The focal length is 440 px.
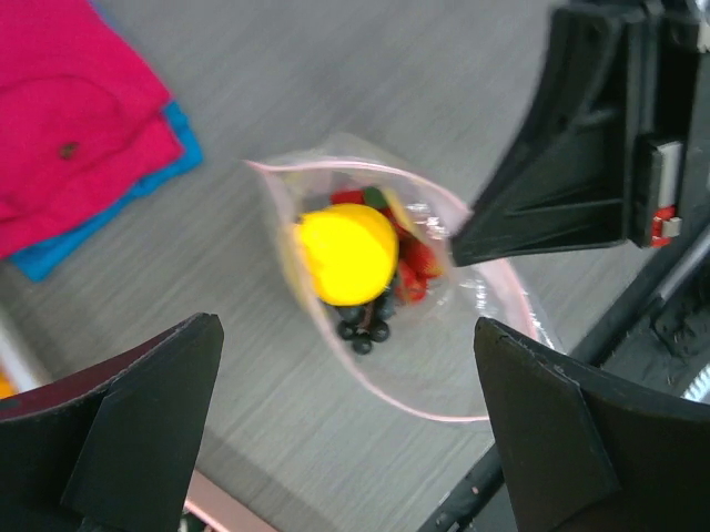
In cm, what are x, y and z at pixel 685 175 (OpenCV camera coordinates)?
(12.9, -3.6, 16.8)

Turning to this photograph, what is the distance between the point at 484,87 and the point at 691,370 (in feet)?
1.443

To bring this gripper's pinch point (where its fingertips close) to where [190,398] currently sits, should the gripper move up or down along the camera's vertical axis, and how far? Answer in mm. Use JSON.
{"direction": "down", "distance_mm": 18}

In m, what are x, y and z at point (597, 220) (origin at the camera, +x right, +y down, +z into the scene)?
(0.113, -0.023, 0.202)

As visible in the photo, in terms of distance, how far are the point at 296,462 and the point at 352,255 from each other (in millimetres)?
282

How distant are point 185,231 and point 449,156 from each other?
0.312 meters

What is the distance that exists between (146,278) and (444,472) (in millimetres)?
391

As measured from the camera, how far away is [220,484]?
45.4 centimetres

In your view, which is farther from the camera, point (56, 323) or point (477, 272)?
point (56, 323)

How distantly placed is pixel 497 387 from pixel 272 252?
0.381m

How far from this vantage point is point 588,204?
0.636 feet

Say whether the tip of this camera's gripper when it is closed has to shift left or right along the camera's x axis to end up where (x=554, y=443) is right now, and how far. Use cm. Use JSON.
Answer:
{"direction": "right", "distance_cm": 4.5}

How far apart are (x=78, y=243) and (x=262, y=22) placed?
31.4 cm

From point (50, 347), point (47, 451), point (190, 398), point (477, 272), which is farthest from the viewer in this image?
point (50, 347)

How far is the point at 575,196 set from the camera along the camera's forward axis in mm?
198

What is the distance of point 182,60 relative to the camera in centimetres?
47.6

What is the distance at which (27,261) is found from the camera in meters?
0.422

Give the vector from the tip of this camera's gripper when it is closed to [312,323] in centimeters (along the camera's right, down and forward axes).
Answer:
(-4.5, 4.2, 33.0)

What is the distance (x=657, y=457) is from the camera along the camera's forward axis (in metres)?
0.060

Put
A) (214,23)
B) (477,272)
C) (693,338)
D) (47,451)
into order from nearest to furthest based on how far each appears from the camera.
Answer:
1. (47,451)
2. (477,272)
3. (214,23)
4. (693,338)

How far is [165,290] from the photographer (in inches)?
18.06

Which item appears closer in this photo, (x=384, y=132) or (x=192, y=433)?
(x=192, y=433)

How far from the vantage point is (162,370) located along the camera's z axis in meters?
0.102

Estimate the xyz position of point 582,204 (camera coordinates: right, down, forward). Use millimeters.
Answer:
(102, -29, 195)

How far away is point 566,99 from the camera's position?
0.559 ft

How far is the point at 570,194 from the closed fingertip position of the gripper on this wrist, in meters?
0.125
